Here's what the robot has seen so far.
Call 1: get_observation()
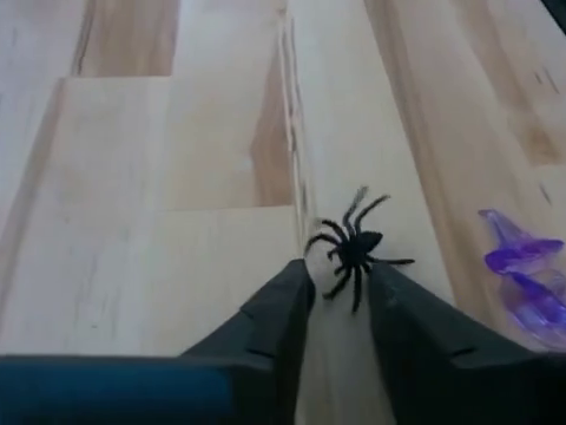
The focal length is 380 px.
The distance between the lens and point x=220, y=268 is 11.1 centimetres.
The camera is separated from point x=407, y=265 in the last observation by 11.4 centimetres.
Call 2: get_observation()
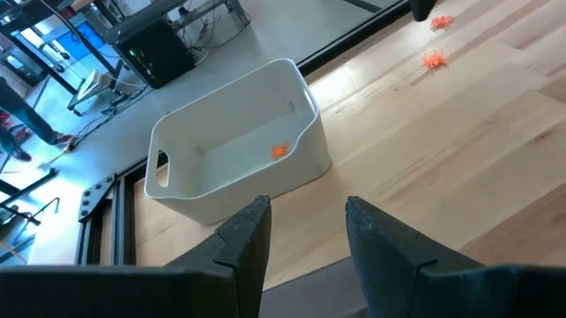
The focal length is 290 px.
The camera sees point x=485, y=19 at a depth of 37.6 centimetres.
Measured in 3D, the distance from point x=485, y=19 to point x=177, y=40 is 272.2 centimetres.
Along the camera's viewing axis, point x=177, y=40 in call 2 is 261.2 centimetres out.
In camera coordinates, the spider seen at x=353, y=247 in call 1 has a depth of 11.6 centimetres.
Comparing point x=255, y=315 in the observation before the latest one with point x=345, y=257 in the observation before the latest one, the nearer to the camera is point x=255, y=315 in the observation before the latest one.
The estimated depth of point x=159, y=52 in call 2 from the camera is 262.8 centimetres.
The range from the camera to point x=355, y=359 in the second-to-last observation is 10.1 centimetres.
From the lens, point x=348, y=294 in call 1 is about 11.2 centimetres away.
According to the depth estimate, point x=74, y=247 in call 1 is 11.3 centimetres from the camera.
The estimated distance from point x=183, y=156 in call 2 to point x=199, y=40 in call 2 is 310.2 centimetres.
